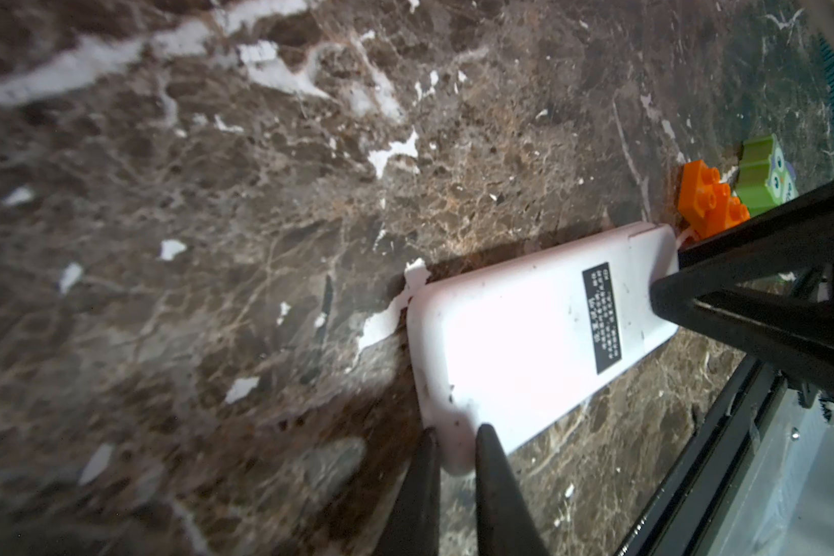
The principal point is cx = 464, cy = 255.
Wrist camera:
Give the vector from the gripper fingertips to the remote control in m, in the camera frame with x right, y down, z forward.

(0.024, -0.026, 0.013)

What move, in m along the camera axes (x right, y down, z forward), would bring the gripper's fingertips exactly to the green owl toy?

(0.221, -0.099, 0.147)

